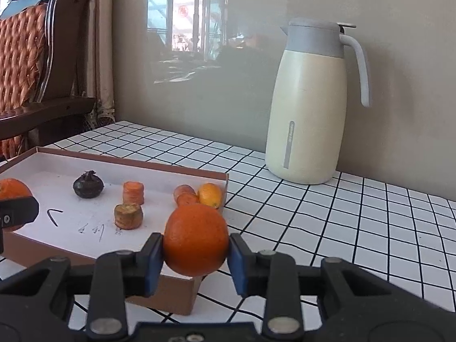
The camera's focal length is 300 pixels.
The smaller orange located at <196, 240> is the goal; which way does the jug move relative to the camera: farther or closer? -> closer
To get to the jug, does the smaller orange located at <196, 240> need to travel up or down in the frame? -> up
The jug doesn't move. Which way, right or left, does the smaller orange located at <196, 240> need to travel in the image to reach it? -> right
